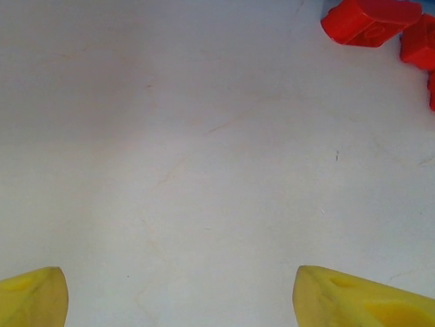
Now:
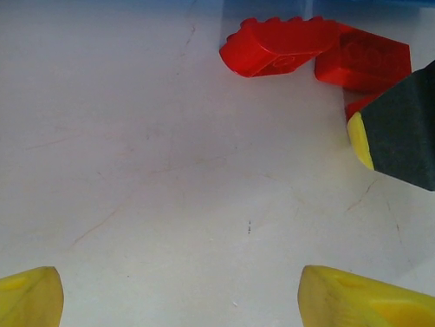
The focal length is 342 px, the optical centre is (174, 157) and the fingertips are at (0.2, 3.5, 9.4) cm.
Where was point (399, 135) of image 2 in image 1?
out of view
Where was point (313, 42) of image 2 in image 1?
[402, 16]
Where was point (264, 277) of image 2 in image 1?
[347, 197]
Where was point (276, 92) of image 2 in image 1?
[364, 63]
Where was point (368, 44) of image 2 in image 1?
out of view
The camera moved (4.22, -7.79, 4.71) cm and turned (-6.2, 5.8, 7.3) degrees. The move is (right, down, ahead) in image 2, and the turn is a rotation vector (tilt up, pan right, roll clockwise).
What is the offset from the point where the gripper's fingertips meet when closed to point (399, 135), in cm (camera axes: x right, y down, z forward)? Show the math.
Match in image 1: out of view, so can't triangulate
Estimated depth ~ 17.7 cm
Right of the camera ~ 11.8 cm
Down from the camera ~ -1.1 cm
Offset = (right, down, depth) - fingertips = (11.8, -1.1, 17.7) - (0.2, 3.5, 9.4) = (11.6, -4.6, 8.3) cm
Is that point where the fingertips would close? no
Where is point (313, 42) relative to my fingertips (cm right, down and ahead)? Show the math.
Match in image 1: (402, 16)
Lens distortion: small
With the camera's turn undone = (402, 16) rotated by (6.2, -5.8, -7.3) degrees = (344, -46)
Disparity in y = -46 - 42 = -88 px
Pixels from centre = -46 - 157 = -203 px
Depth = (focal length * move down - pixels from centre * move ahead) / disparity = (342 * (-7.79) - (-203) * 4.71) / (-88) = (-2664.18 - (-956.13)) / (-88) = -1708.05 / (-88) = 19.4 cm
Right of the camera = (x - centre x) * depth / focal length = (313 - 174) * 19.4 / 342 = 7.9 cm
Down from the camera = (y - centre y) * depth / focal length = (42 - 157) * 19.4 / 342 = -6.5 cm
Offset = (right, down, depth) - fingertips = (7.9, -6.5, 19.4) - (0.2, 3.5, 9.4) = (7.7, -10.0, 10.0) cm
Is that point where the fingertips would close? no
